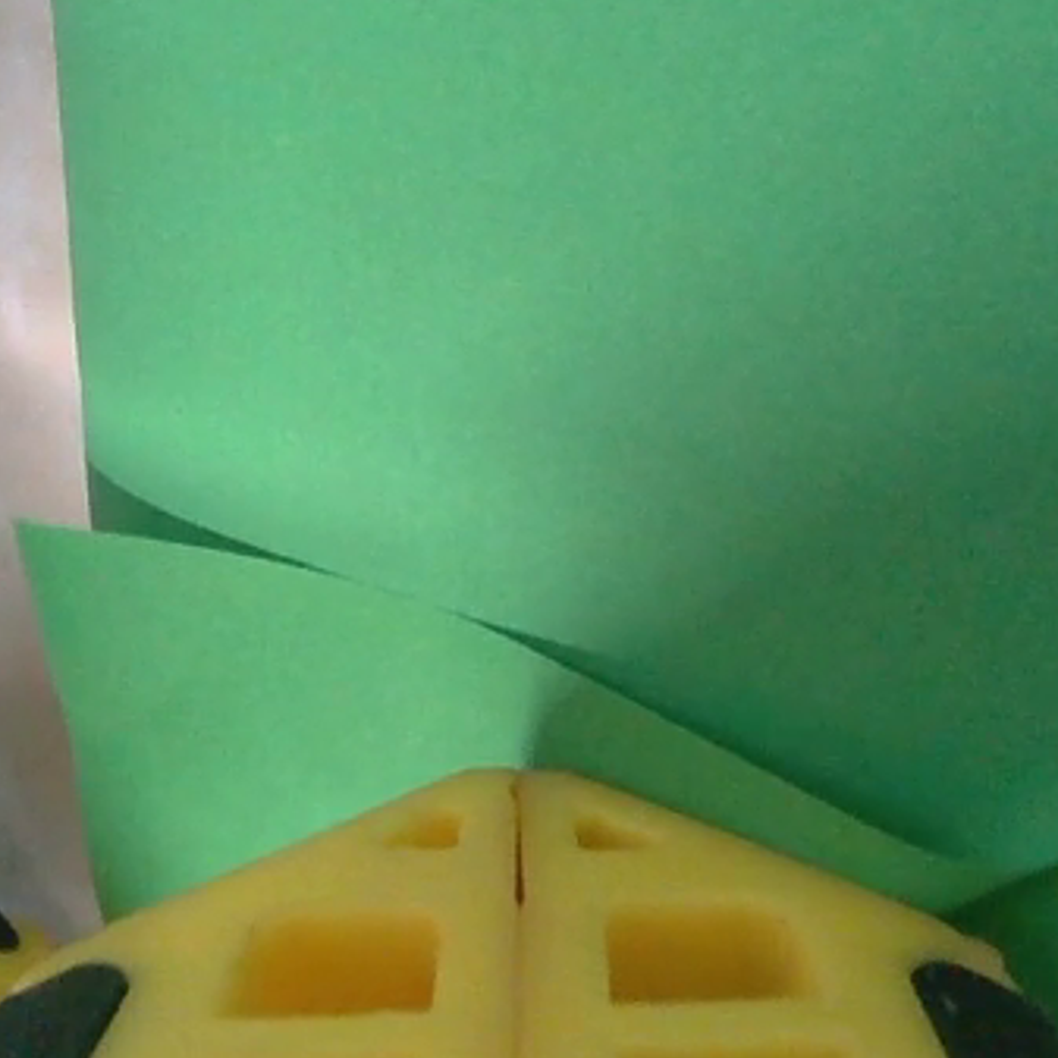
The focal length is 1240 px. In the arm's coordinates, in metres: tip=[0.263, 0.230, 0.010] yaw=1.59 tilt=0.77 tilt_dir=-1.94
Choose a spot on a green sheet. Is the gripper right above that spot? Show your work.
Green sheet: pixel (645, 42)
Spot straight below the gripper: (533, 824)
Gap right in the picture ≈ 0.009 m
Gap up in the picture ≈ 0.058 m
Picture right, in the arm's axes = (cos(yaw), sin(yaw)) = (cos(1.59), sin(1.59)) = (-0.019, 1.000)
Picture up, in the arm's axes = (-sin(yaw), cos(yaw)) = (-1.000, -0.019)
Move = gap right × picture right + gap up × picture up = 0.009 × (-0.019, 1.000) + 0.058 × (-1.000, -0.019) = (-0.058, 0.008) m
Goal = tip + move = (0.263, 0.230) + (-0.058, 0.008) = (0.205, 0.238) m
Distance to move = √((-0.058)² + 0.008²) = 0.059 m
Lined up (within 0.02 m)? 0.059 ≥ 0.02, so no
